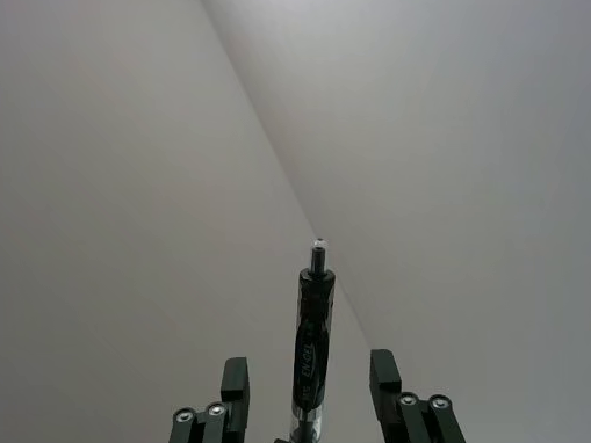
point (375, 44) camera depth:
0.465m
depth reading for point (454, 283):
0.524m
straight-line distance point (155, 190) to point (567, 234):
0.599m
distance point (422, 420) to point (235, 133):
0.733m
depth reading for point (155, 190):
0.753m
point (567, 234) depth estimate:
0.353m
point (375, 44)–point (210, 329) distance:
0.528m
nearer to lens (point (235, 133) / point (422, 420)):
point (422, 420)
